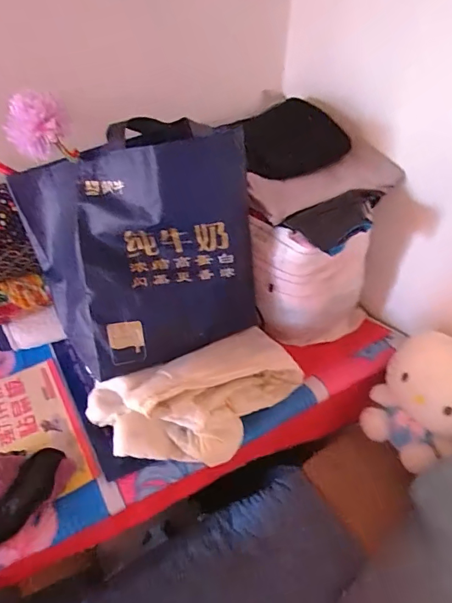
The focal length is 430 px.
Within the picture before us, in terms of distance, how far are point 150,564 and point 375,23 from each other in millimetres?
949

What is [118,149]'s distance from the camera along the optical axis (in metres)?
0.55

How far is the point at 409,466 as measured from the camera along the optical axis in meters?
0.66

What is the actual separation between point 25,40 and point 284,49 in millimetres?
470

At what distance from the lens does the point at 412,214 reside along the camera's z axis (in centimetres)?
68.1

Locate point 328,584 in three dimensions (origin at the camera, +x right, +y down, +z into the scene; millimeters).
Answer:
(152, 421, 627)

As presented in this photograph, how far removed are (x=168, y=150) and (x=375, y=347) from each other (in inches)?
18.27

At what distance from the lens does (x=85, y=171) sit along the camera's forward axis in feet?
1.90

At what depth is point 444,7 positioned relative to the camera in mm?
720

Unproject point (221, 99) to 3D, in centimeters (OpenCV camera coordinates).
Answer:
(-1.0, -37.3, 82.9)

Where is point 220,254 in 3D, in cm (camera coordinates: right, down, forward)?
(-0.8, -6.2, 59.0)

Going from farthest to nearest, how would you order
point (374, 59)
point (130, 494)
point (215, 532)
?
1. point (374, 59)
2. point (215, 532)
3. point (130, 494)

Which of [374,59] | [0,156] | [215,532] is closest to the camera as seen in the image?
[0,156]

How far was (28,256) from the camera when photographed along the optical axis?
685mm

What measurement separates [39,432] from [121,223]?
0.34 meters

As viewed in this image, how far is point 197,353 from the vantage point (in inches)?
25.10

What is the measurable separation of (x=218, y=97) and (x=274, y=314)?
1.377ft

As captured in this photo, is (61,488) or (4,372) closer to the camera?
(61,488)

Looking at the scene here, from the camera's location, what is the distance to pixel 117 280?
58.5cm

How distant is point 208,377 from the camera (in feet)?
1.91

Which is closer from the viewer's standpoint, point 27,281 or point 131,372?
point 131,372

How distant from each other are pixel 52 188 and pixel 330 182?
16.10 inches

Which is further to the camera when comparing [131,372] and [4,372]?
[4,372]
